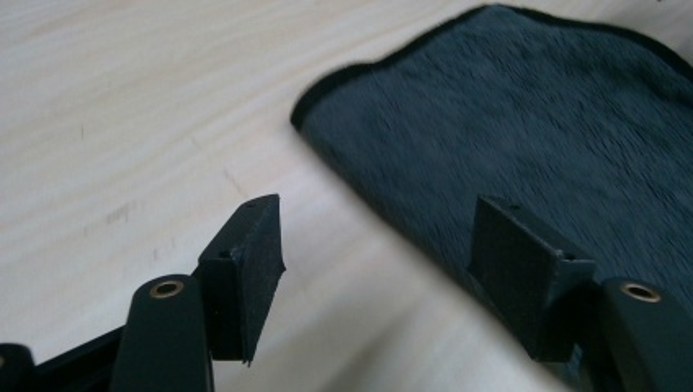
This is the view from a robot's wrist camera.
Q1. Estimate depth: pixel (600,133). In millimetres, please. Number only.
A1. 183

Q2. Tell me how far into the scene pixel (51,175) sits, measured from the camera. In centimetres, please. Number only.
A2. 15.2

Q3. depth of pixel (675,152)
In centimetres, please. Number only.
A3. 17.7

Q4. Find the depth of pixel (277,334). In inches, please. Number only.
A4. 4.9

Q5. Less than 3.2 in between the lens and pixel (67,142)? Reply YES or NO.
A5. NO

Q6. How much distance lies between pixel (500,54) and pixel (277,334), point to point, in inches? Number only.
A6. 7.8

